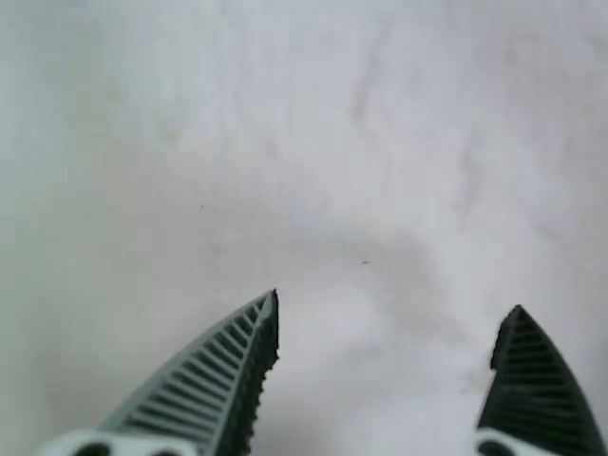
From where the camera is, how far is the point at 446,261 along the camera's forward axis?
145 millimetres

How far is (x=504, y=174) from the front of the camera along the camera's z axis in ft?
0.459

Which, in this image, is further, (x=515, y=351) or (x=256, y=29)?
(x=256, y=29)

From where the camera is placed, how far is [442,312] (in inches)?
5.79

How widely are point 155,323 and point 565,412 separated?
13.2 cm

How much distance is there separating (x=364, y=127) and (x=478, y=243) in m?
0.054

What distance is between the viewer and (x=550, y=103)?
13.6cm

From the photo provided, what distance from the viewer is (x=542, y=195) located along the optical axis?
0.457 feet

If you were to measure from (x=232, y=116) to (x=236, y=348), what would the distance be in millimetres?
83

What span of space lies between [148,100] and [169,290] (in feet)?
0.226

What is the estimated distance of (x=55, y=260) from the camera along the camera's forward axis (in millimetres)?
164

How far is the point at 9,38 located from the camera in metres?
0.157

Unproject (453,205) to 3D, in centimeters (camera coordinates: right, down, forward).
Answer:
(5.0, -0.7, 14.3)

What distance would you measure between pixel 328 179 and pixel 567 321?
9.2cm

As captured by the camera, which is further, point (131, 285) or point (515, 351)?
point (131, 285)

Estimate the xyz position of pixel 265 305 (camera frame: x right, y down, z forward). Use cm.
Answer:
(-1.1, 2.1, 11.7)

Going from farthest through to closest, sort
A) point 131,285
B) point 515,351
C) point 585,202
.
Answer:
1. point 131,285
2. point 585,202
3. point 515,351

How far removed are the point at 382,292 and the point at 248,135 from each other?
7.2 centimetres

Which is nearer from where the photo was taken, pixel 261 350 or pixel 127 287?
pixel 261 350

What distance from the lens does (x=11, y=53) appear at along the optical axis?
6.22 inches

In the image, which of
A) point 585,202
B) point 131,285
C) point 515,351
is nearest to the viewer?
point 515,351

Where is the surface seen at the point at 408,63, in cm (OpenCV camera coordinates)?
(3.4, -5.4, 14.0)

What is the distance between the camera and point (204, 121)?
15.1cm
